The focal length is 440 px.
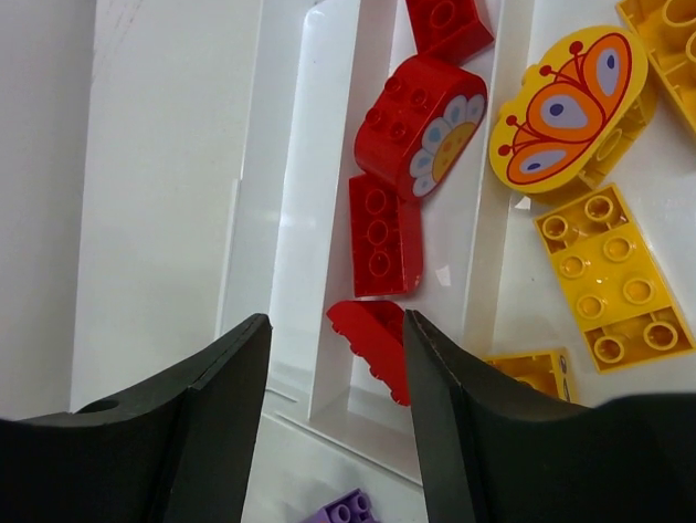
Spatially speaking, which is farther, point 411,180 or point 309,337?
point 309,337

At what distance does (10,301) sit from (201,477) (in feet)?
2.127

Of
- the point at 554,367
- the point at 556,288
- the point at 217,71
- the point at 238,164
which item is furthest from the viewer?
the point at 217,71

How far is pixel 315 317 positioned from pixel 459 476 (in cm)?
21.0

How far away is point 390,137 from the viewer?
18.7 centimetres

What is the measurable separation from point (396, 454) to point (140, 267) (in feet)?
1.148

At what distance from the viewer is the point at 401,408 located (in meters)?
0.230

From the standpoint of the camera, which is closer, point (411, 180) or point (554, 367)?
point (554, 367)

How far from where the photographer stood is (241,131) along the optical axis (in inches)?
13.68

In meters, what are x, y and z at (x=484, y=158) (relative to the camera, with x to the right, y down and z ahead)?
(0.055, -0.042, 0.176)

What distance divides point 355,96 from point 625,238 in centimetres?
14.8

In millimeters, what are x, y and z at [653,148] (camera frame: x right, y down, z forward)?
(117, -43, 164)

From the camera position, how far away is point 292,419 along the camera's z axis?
234mm

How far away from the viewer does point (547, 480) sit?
0.045 metres

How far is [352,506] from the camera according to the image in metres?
0.238

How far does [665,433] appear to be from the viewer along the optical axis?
32 mm

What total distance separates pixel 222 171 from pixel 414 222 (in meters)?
0.205

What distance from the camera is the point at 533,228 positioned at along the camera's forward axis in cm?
19.1

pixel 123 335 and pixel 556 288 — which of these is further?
pixel 123 335

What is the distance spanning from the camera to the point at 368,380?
0.804ft

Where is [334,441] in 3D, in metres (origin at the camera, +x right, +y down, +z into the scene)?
(-0.007, 0.089, 0.214)

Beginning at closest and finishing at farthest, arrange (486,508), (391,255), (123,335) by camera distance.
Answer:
(486,508) < (391,255) < (123,335)

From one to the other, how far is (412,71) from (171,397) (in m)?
0.170
